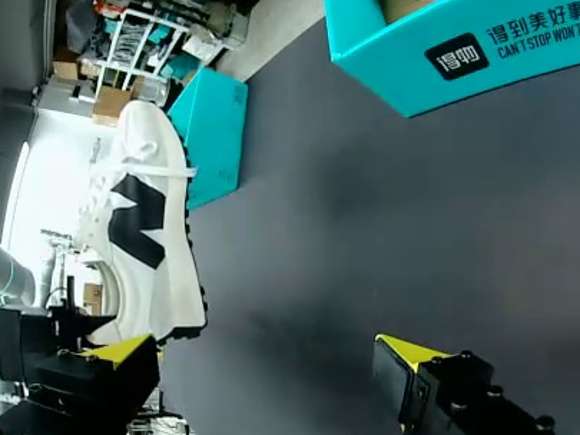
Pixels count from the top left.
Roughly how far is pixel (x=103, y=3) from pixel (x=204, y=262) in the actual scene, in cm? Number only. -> 328.7
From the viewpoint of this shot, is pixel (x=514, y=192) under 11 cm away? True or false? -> False.
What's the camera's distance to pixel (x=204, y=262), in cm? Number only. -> 75.9
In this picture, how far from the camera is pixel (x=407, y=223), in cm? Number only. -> 33.4
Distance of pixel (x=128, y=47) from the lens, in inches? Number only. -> 116.5
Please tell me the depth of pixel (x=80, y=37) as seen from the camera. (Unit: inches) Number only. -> 94.2
